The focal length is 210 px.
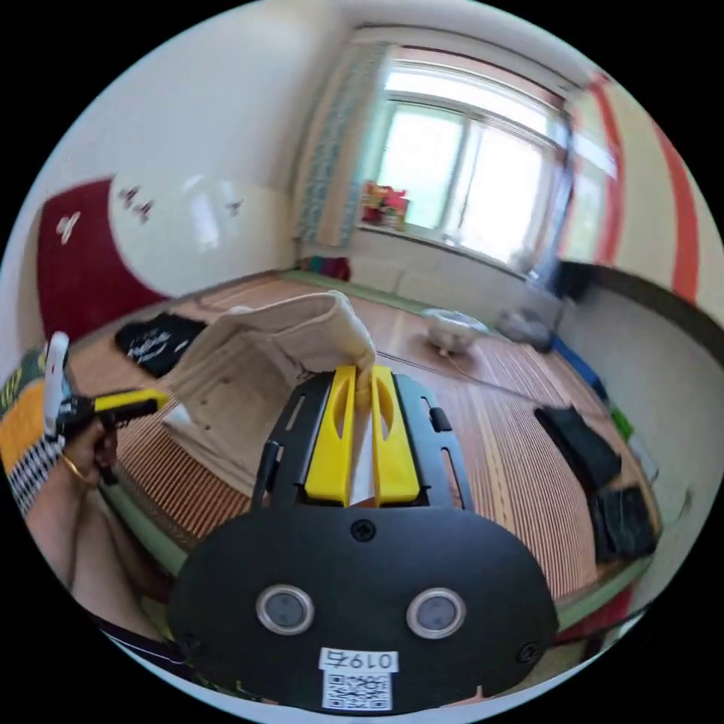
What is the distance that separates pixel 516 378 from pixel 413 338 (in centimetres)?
62.0

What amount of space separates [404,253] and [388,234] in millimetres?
243

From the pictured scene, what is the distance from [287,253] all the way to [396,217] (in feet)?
3.820

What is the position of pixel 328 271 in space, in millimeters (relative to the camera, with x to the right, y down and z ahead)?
(-349, -1009, 2083)

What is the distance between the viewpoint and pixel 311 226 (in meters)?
1.789

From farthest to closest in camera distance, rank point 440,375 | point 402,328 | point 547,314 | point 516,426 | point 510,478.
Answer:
point 547,314 → point 402,328 → point 440,375 → point 516,426 → point 510,478

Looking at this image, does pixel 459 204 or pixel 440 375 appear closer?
pixel 440 375

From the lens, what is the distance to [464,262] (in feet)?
5.827

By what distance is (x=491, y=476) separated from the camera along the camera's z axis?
16.95 inches

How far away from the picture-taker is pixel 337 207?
165.6 centimetres

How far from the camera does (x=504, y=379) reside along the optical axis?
0.929m

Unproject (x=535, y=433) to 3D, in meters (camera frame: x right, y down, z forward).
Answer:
(0.598, 0.223, 0.573)

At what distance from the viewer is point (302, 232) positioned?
1.841m

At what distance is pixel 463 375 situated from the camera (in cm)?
88.6

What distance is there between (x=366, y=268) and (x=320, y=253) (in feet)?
1.725

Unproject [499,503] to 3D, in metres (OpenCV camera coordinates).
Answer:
(0.314, 0.307, 0.368)

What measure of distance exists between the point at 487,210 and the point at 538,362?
1717 millimetres

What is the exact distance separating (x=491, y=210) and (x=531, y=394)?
209.3 centimetres

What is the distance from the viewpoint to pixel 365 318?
1244mm

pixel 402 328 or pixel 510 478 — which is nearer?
pixel 510 478

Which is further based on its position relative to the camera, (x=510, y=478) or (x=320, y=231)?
(x=320, y=231)

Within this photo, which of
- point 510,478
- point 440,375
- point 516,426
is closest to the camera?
point 510,478

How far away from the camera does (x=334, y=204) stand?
1644mm
